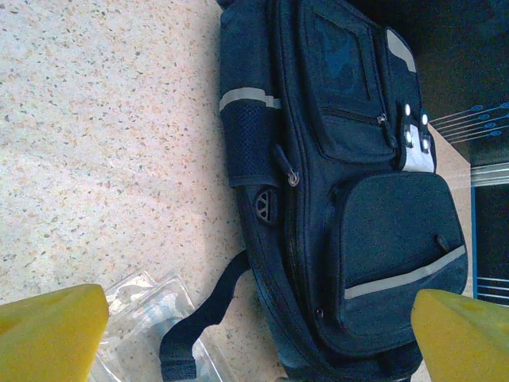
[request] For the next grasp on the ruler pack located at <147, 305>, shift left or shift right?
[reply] left
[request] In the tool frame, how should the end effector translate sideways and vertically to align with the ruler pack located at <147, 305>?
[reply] 87 millimeters left / 117 millimeters down
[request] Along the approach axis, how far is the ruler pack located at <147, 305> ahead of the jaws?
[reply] 105 millimeters
